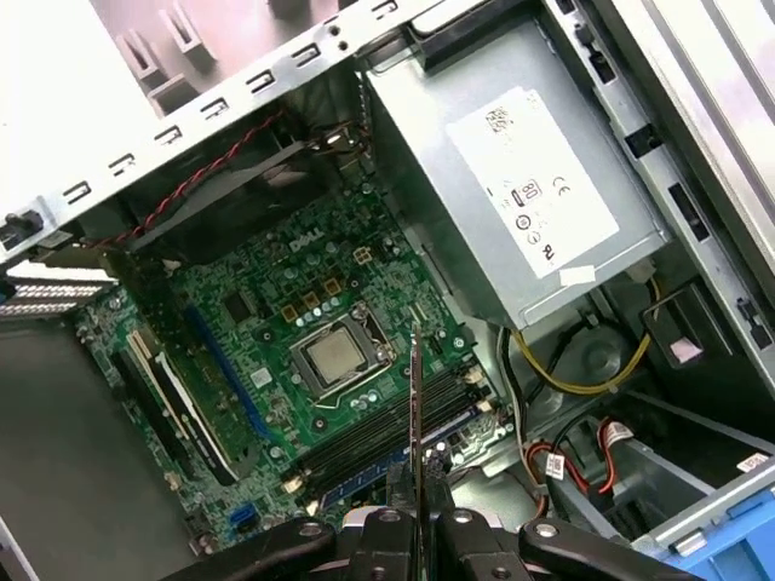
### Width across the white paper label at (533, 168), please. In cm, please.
4.3cm.

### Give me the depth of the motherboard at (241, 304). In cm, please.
35.0cm.

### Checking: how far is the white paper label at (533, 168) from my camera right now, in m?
0.211m.

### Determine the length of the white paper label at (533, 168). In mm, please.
78mm.

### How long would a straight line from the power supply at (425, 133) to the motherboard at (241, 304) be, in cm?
20.1cm.

